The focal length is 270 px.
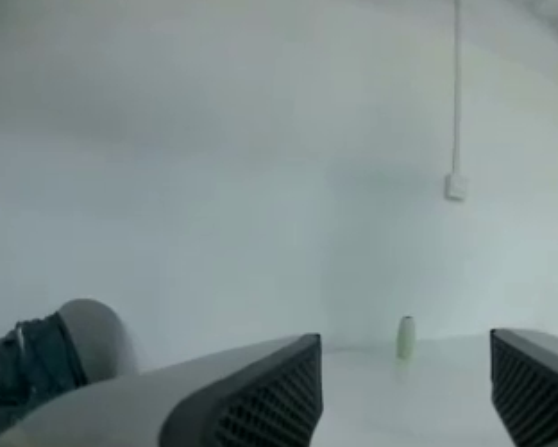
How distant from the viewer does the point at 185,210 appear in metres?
0.864

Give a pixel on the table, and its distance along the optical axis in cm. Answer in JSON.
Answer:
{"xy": [412, 419], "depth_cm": 43.2}

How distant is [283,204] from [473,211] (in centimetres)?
68.1

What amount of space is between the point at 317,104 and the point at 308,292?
0.604 m

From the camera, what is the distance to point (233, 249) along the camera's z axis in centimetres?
85.2

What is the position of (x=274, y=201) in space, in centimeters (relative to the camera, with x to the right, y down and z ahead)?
(-1.4, -6.7, 85.1)

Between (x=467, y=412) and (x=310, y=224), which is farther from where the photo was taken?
(x=310, y=224)

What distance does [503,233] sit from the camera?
0.798 m

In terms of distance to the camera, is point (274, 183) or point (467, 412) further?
point (274, 183)

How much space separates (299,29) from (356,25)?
0.225 metres

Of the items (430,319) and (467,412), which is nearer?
(467,412)

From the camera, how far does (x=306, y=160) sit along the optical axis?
2.794 ft

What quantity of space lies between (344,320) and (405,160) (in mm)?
574

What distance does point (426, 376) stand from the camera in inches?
23.25

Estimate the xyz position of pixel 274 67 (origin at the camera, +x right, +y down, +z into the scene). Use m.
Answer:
(-0.046, -0.524, 0.872)

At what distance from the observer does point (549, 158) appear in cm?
79.2

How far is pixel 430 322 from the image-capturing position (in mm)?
804

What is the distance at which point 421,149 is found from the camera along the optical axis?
2.731 feet
